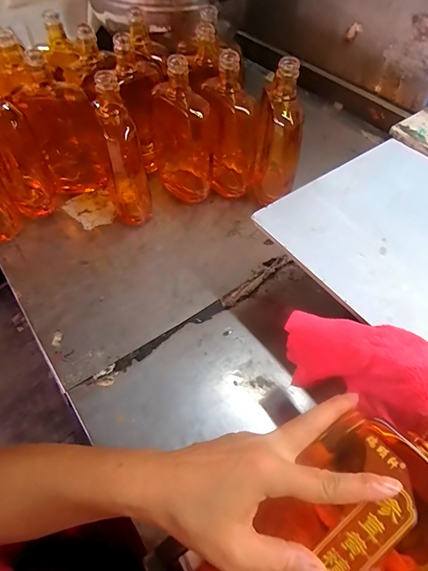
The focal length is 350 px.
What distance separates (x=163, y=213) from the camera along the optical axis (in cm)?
55.0

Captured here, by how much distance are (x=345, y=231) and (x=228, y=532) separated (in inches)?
11.18

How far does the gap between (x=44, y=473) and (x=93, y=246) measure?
32.0 cm

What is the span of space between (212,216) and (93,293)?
21.1 centimetres

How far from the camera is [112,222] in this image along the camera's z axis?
53.3 centimetres

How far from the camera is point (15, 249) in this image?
49.8 cm

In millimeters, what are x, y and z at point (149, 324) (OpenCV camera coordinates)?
(-79, 48, 434)

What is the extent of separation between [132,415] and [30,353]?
712 mm

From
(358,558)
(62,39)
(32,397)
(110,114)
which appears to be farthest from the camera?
(32,397)

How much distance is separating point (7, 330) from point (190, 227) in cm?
75.6

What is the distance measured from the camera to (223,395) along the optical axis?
1.261ft

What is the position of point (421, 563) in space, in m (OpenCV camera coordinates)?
(0.156, 0.209, 0.265)

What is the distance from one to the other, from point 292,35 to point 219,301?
610mm

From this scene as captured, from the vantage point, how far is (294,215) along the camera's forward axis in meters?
0.376

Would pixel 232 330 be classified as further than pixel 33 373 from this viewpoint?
No

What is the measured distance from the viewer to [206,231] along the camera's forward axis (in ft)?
1.724

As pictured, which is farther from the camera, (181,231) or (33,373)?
(33,373)

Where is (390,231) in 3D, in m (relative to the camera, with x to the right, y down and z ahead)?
(0.182, -0.056, 0.362)

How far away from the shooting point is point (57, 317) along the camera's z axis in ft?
1.435

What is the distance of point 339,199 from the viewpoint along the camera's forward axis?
385 millimetres

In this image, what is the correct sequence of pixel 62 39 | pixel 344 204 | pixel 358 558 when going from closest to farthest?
pixel 358 558 → pixel 344 204 → pixel 62 39

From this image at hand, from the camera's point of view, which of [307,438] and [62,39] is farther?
[62,39]

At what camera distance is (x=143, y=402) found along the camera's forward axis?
382 mm
